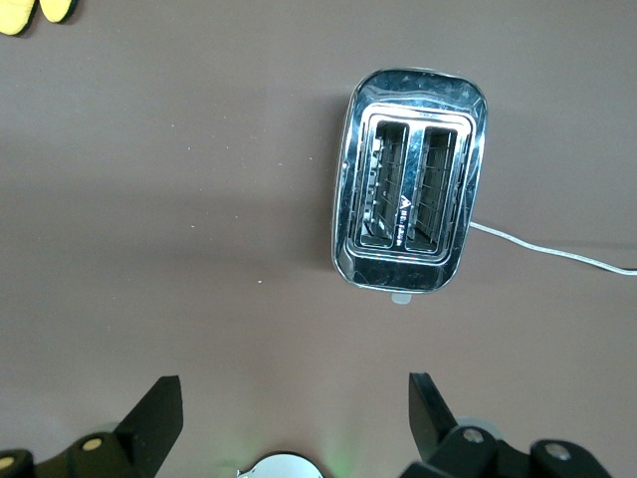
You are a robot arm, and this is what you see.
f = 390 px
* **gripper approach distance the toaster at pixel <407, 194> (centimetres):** 27.3
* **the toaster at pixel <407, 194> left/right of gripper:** right
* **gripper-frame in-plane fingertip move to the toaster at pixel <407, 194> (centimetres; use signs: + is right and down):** [10.9, -7.9]
